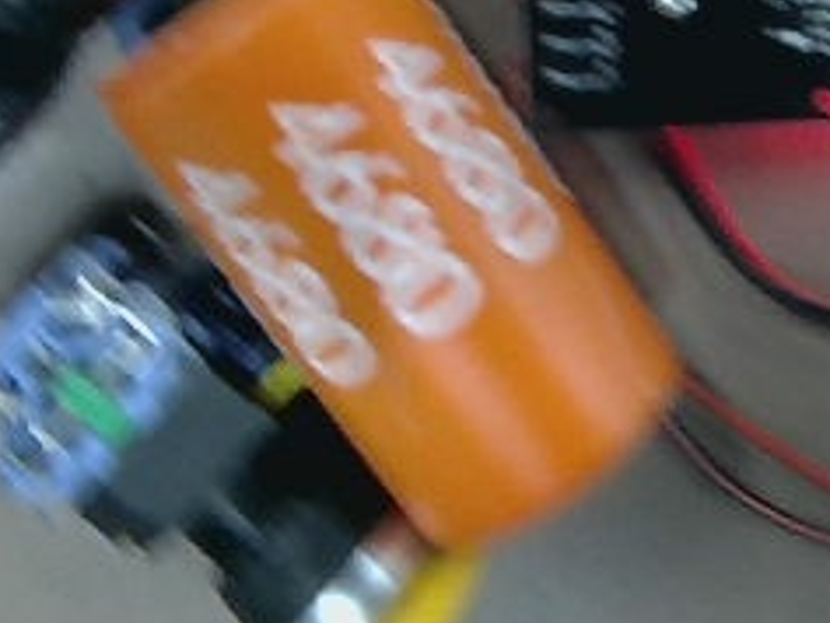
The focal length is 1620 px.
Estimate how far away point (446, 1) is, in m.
0.249
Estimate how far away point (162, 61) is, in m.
0.221
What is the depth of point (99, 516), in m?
0.235
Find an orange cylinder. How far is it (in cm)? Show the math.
Pixel: (316, 120)
Edge pixels: (273, 332), (530, 144)
Span in pixels = sqrt((530 - 273)^2 + (332 - 144)^2) = 318 px
Real span ≈ 4.4 cm
Distance from the camera = focal length * real span / span in pixels = 1620 * 4.4 / 318 = 22.4 cm
